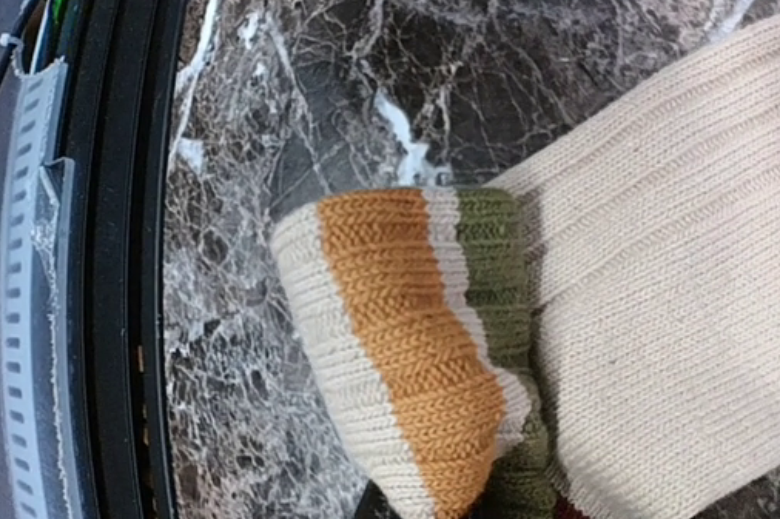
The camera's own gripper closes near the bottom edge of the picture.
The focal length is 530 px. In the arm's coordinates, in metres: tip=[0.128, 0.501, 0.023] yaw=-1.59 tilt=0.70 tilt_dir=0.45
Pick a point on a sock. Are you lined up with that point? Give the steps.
Sock: at (729, 230)
Spot straight below the gripper: (450, 488)
Offset right in the image ≈ 0.057 m
Offset up in the image ≈ 0.050 m
Image right, in the arm's axes = (cos(yaw), sin(yaw)) = (cos(-1.59), sin(-1.59)) = (-0.019, -1.000)
Image up, in the arm's axes = (-sin(yaw), cos(yaw)) = (1.000, -0.019)
Move = offset right × image right + offset up × image up = 0.057 × (-0.019, -1.000) + 0.050 × (1.000, -0.019) = (0.049, -0.058) m
New position = tip + move = (0.128, 0.501) + (0.049, -0.058) = (0.177, 0.443) m
Length of the move = √(0.049² + (-0.058)²) = 0.076 m
Lined up (within 0.02 m)? 0.076 ≥ 0.02, so no
